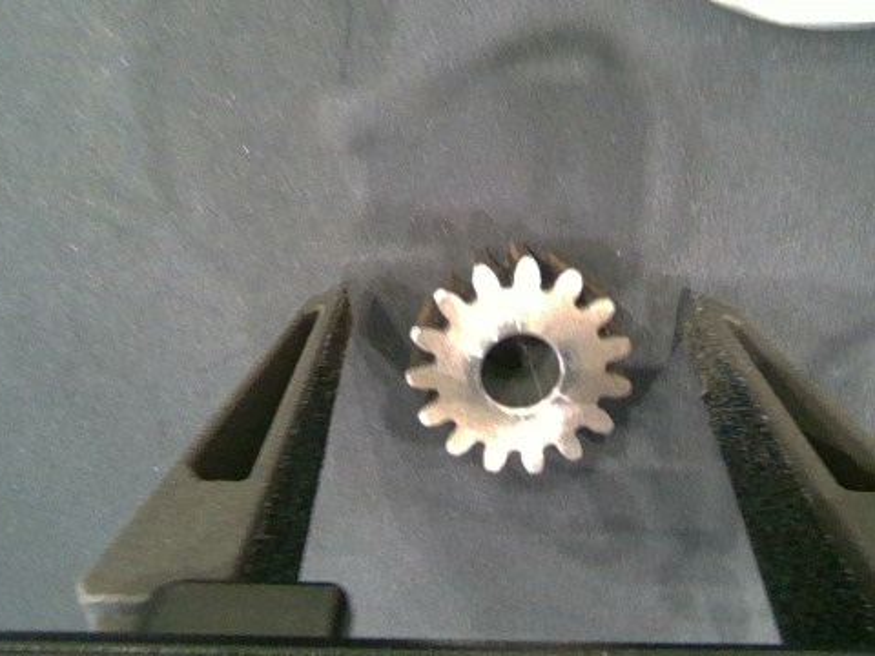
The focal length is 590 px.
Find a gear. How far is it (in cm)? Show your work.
Pixel: (518, 379)
Edges: (486, 265), (546, 445)
Apparent size = √((546 − 486)² + (445 − 265)²) = 190 px
True size ≈ 3.7 cm
Distance from the camera = focal length × true size / apparent size = 590 × 3.7 / 190 = 11.5 cm
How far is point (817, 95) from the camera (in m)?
0.125
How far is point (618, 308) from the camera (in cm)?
13.5
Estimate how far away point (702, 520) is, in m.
0.151
